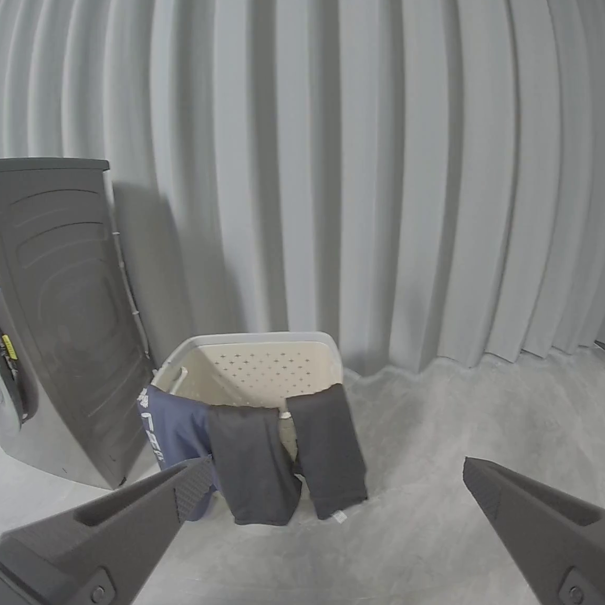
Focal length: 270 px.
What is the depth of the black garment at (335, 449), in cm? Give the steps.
Real size ~ 11.3 cm
Edges: (298, 460), (358, 443)
Apparent size = sqrt((358 - 298)**2 + (460 - 443)**2) = 62 px
Depth = focal length * real size / apparent size = 270 * 11.3 / 62 = 49.2 cm
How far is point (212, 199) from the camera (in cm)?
80.4
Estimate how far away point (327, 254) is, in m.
0.866
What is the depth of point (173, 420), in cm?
42.6
